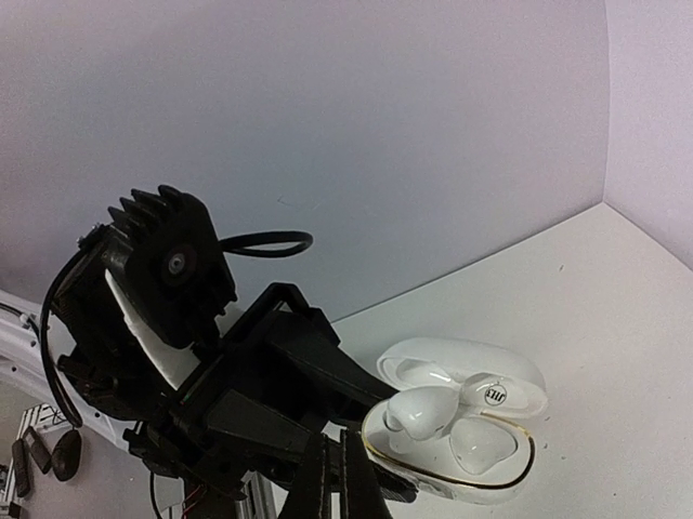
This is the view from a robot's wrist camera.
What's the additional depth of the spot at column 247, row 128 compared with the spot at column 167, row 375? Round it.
25 centimetres
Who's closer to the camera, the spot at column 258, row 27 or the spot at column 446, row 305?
the spot at column 258, row 27
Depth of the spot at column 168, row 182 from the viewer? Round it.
40 centimetres
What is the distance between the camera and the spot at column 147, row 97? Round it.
34 centimetres
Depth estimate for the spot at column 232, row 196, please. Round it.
44 centimetres
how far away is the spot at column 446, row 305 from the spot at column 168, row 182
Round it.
42 centimetres
